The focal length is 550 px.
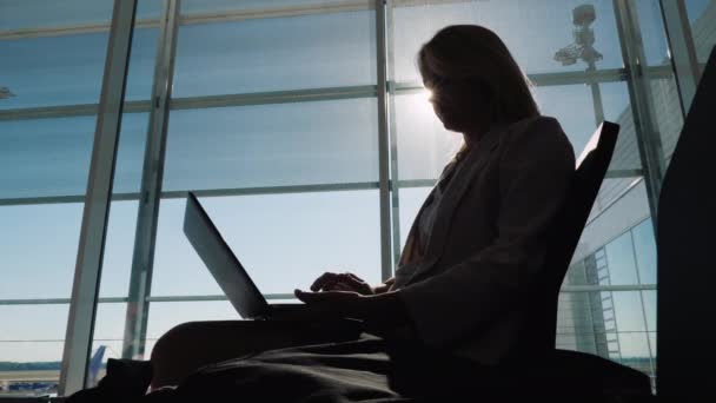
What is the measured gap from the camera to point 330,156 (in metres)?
4.05

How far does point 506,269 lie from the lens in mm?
825

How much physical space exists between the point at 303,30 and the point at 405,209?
1679 mm

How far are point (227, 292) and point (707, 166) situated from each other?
92 centimetres

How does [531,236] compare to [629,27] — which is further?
[629,27]

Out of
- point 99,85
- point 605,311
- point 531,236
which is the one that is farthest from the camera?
point 99,85

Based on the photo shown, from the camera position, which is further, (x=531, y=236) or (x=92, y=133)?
(x=92, y=133)

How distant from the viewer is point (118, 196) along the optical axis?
12.9 feet

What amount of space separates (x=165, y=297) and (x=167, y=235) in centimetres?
45

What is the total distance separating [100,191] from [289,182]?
1.29 metres

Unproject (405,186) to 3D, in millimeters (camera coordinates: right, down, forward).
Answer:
(325, -100, 3750)

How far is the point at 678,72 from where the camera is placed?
373cm

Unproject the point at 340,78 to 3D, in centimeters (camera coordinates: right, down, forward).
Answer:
(-13, -92, 413)

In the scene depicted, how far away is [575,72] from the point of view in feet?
12.8

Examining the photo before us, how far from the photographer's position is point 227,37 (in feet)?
14.3

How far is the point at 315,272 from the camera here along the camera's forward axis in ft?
12.7

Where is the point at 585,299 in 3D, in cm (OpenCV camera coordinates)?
(148, 64, 359)

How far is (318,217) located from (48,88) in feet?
7.71

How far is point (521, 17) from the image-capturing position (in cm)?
403

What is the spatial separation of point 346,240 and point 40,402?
2.00 metres

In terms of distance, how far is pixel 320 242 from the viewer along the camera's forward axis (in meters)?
3.95

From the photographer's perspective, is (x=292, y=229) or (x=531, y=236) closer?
(x=531, y=236)

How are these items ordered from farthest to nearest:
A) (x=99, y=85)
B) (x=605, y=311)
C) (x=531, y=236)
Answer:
(x=99, y=85), (x=605, y=311), (x=531, y=236)
